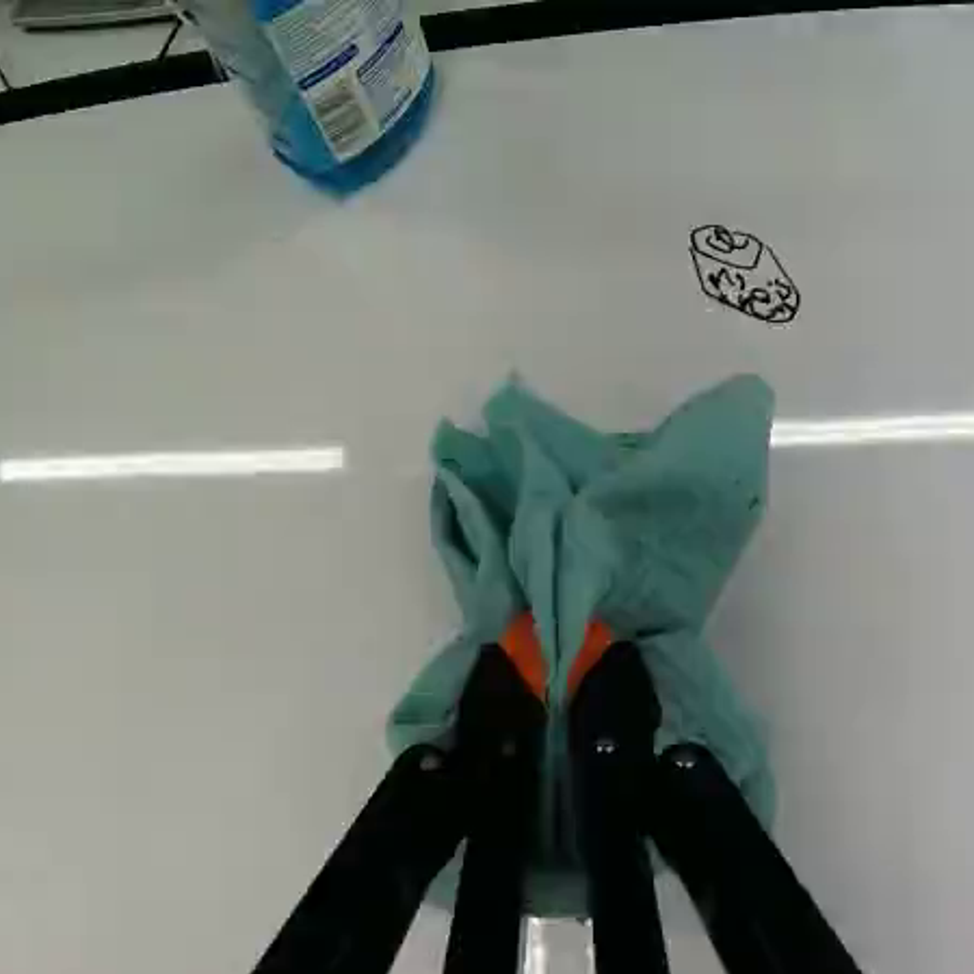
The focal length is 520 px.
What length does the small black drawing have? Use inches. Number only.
2.8

